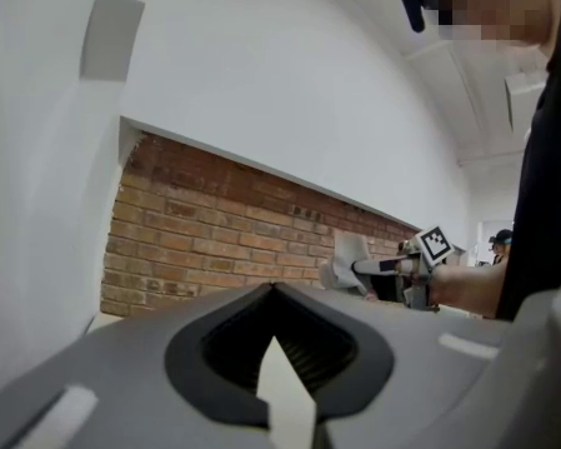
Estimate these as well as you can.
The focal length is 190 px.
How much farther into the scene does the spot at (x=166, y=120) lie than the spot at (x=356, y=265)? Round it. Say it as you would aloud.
seven centimetres

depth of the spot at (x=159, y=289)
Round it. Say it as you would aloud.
sixty centimetres

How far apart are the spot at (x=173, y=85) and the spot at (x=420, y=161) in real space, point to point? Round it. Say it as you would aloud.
one hundred seventy-five centimetres

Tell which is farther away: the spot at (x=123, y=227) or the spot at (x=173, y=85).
the spot at (x=123, y=227)

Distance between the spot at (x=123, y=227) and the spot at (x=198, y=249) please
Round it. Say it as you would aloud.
twenty-eight centimetres

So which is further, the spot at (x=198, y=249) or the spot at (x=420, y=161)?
the spot at (x=420, y=161)

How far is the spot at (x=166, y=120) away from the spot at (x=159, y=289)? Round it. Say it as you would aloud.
fifty-eight centimetres

